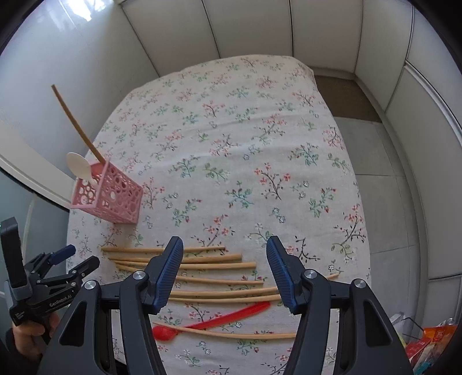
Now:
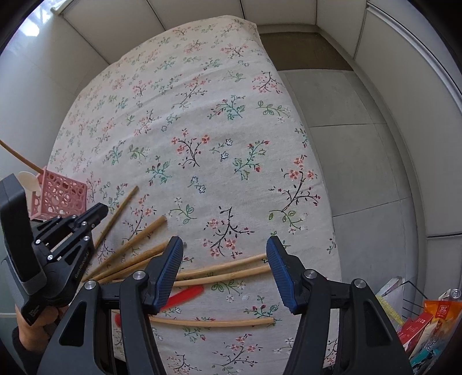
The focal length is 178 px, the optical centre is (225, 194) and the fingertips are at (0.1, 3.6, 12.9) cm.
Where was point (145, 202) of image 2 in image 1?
[222, 222]
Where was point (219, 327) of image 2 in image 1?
[274, 339]
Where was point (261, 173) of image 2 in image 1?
[329, 213]
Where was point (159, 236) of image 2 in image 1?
[233, 255]
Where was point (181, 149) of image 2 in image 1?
[264, 181]
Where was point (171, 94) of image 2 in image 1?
[248, 124]
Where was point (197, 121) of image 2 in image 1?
[279, 159]
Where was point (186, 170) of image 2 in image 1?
[268, 201]
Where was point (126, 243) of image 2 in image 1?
[193, 258]
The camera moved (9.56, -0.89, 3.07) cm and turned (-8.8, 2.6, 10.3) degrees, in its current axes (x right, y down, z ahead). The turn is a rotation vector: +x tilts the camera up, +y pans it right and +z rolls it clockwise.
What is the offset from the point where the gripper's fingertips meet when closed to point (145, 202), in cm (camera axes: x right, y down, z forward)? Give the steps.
Match in image 1: (222, 222)
Lens distortion: too large to triangulate
Estimated depth: about 22.1 cm
Right of the camera: about -10.7 cm
Down from the camera: about 1.0 cm
From the fingertips = (right, down, depth) - fingertips = (-10.7, 1.0, 22.1) - (0.1, 3.6, 12.9) = (-10.8, -2.6, 9.2) cm
Between the fingers? no
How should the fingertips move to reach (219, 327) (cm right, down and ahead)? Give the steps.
Match in image 1: (274, 339)
Lens distortion: too large to triangulate
Estimated depth: about 16.8 cm
Right of the camera: about -0.7 cm
Down from the camera: about 15.8 cm
From the fingertips = (right, down, depth) - fingertips = (-0.7, 15.8, 16.8) - (0.1, 3.6, 12.9) = (-0.8, 12.2, 3.9) cm
Between the fingers? no
